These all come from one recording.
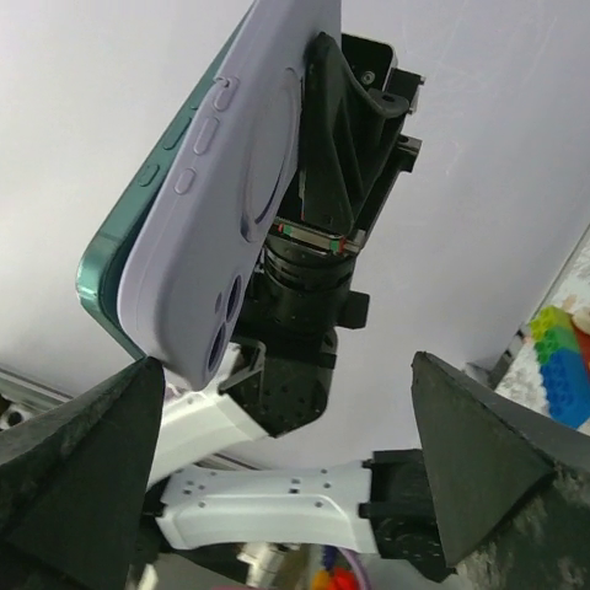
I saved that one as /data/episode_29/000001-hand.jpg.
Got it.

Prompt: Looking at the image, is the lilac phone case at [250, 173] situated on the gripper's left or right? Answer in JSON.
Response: {"result": "left"}

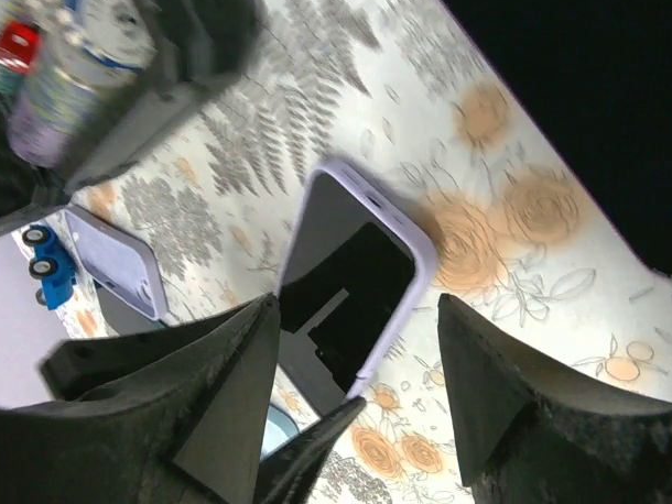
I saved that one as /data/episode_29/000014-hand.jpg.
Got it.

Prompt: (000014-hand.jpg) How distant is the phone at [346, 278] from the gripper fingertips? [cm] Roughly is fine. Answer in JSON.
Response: {"result_cm": 9}

